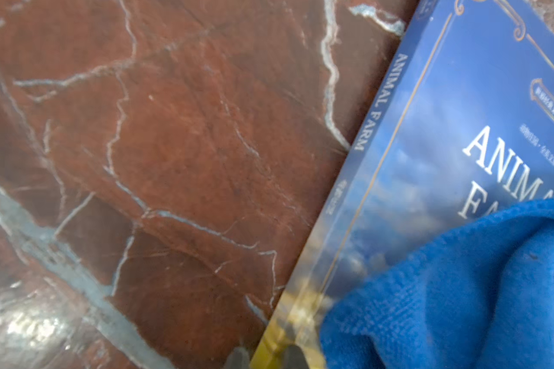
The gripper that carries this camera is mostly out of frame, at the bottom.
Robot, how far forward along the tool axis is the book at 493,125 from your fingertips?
around 5 cm

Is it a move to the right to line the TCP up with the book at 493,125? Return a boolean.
true

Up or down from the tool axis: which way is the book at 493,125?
up

